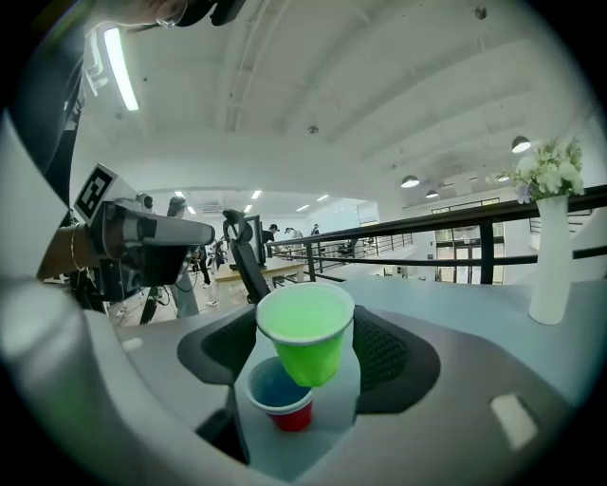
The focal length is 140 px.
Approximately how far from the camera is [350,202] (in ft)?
18.287

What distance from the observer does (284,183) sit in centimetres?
314.5

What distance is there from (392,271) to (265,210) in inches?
251.81

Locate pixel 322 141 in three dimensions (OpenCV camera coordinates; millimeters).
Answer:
(501, -2676, 3498)

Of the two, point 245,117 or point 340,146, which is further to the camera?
point 340,146

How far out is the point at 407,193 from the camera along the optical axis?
5474 mm

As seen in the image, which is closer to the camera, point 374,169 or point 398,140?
point 398,140

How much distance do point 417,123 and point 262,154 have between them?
12.993 ft

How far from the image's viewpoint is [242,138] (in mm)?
2555

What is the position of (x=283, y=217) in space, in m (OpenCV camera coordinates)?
(-0.846, -0.825, 5.520)

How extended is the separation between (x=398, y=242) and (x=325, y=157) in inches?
181.05

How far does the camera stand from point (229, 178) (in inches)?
99.90

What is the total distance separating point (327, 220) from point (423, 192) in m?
4.298

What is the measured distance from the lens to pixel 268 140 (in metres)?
2.845

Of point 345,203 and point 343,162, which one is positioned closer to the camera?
point 343,162

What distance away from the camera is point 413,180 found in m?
2.987

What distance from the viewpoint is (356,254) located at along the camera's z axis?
14.504 ft

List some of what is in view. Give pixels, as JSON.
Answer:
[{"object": "green cup", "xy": [305, 333]}]
